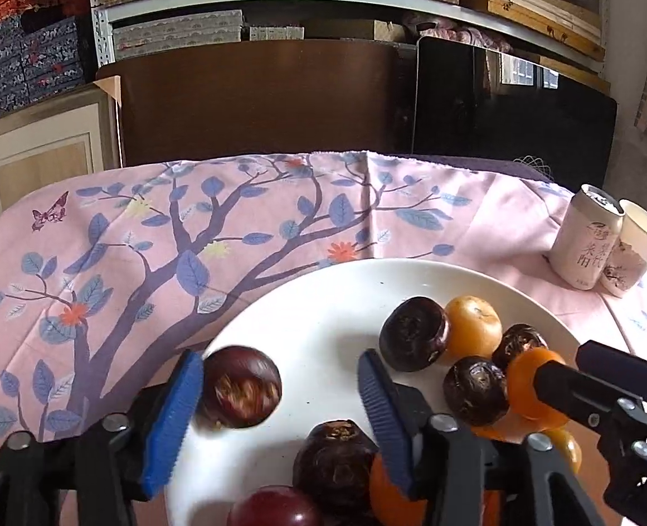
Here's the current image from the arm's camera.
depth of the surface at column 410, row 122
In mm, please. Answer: 970
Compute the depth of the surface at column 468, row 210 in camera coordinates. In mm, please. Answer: 364
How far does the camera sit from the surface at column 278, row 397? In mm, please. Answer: 154
